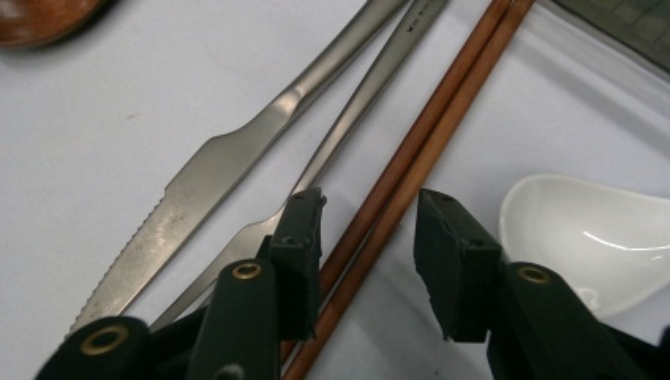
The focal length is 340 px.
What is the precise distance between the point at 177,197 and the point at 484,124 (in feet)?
0.383

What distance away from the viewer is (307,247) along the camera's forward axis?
2.70 inches

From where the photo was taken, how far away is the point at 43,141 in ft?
0.440

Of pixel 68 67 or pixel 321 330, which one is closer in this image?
pixel 321 330

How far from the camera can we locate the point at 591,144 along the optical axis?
12.7 centimetres

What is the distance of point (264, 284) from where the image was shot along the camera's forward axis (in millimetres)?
62

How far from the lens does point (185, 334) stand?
0.196ft

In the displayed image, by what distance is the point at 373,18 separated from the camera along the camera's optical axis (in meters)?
0.144

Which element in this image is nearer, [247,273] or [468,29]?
[247,273]

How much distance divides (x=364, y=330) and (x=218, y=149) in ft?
0.266

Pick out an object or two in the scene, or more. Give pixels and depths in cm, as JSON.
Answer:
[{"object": "steel knife", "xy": [206, 181], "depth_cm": 12.3}, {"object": "white ceramic spoon", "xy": [593, 230], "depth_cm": 10.7}]

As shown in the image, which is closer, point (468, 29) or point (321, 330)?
point (321, 330)

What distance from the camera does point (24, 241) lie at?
0.394ft

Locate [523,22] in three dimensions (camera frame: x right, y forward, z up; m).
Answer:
(0.081, 0.146, 0.072)

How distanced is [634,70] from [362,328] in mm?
147

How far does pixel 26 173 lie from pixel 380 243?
135 millimetres

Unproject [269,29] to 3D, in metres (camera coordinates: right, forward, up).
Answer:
(-0.028, 0.148, 0.069)

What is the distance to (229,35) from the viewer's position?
148mm
